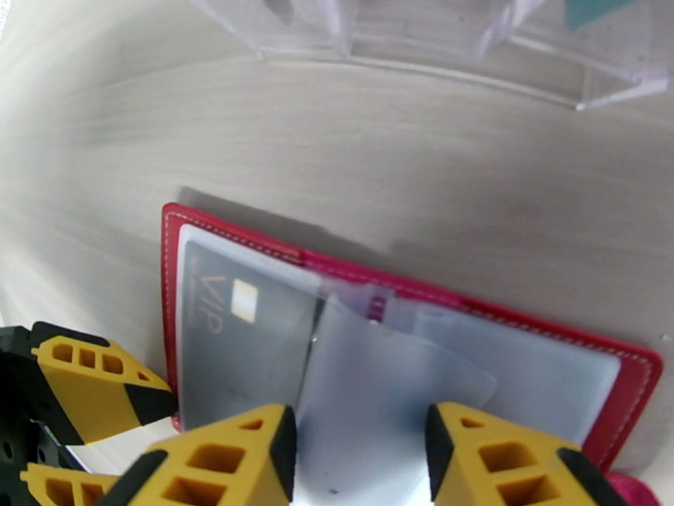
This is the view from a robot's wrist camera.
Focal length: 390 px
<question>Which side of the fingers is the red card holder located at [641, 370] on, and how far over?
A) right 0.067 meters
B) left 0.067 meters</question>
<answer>A</answer>
